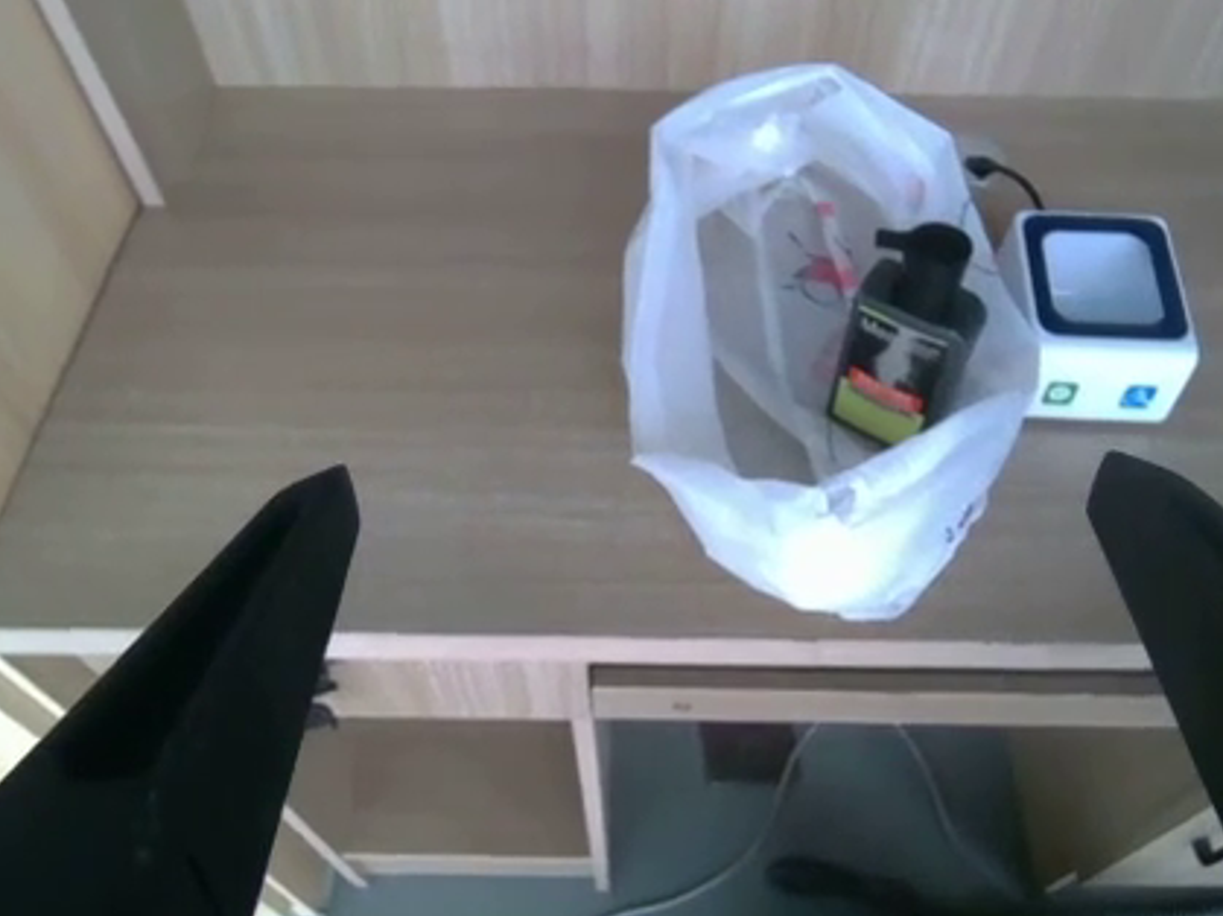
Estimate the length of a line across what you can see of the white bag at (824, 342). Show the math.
True span: about 21.3 cm
Edges: (626, 342), (1034, 342)
Apparent span = 1034 - 626 = 408 px
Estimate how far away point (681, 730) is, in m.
1.169
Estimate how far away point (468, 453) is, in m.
0.534
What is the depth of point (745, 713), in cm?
58.4
